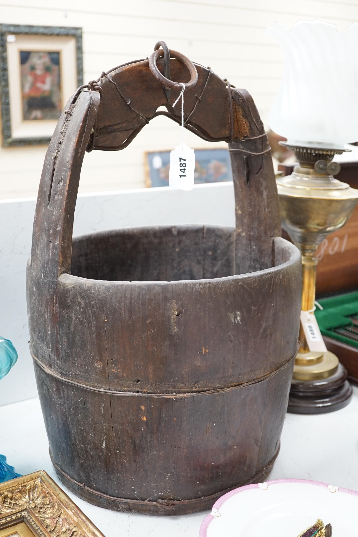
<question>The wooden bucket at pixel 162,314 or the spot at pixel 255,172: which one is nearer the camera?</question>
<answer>the wooden bucket at pixel 162,314</answer>
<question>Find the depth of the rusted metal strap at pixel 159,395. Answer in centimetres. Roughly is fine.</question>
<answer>approximately 86 cm</answer>
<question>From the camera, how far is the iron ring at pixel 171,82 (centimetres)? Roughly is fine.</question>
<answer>approximately 90 cm</answer>
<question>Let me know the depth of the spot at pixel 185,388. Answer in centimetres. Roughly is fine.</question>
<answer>approximately 87 cm</answer>
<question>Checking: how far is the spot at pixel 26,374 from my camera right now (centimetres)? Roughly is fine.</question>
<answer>approximately 121 cm</answer>
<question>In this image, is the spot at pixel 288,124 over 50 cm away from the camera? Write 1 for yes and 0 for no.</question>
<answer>1</answer>
